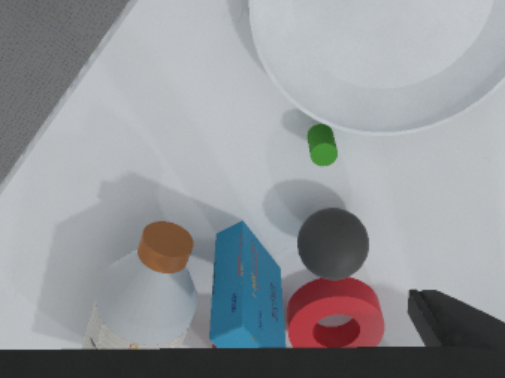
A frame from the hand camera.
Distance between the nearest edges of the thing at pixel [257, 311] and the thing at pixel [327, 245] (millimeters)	23
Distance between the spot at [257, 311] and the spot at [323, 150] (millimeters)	95
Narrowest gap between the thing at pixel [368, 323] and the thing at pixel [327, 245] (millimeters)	25
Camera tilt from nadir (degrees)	35
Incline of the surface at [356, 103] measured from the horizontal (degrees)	28
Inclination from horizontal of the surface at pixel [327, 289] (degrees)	89
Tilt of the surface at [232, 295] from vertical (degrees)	0
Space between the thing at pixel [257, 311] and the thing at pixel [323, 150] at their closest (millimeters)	67
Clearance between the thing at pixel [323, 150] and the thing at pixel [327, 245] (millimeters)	34
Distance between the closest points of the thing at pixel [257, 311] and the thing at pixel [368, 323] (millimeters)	23
